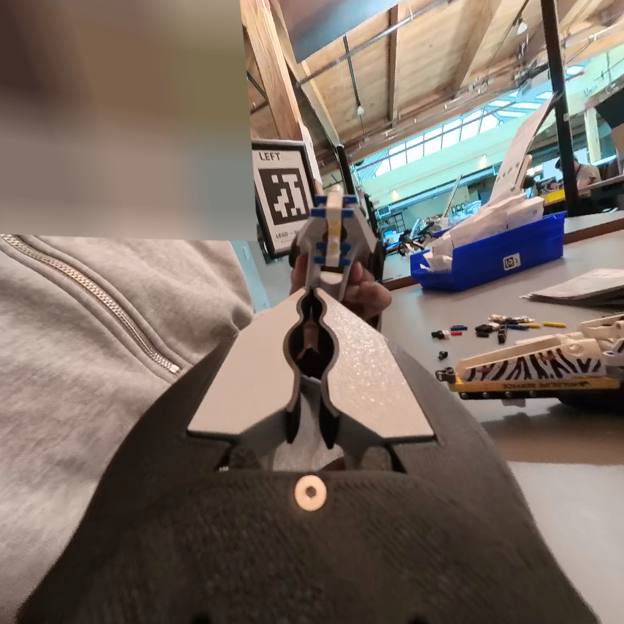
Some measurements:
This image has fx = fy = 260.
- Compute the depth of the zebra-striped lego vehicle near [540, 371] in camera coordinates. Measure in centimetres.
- About 19.1cm
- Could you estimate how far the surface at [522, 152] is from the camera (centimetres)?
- About 112.1cm
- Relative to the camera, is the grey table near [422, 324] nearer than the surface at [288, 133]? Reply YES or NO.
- YES
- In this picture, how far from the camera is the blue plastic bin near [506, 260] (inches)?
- About 23.8in
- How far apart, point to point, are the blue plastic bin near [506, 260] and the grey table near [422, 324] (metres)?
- About 0.305m
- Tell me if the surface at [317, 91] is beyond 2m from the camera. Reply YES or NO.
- YES
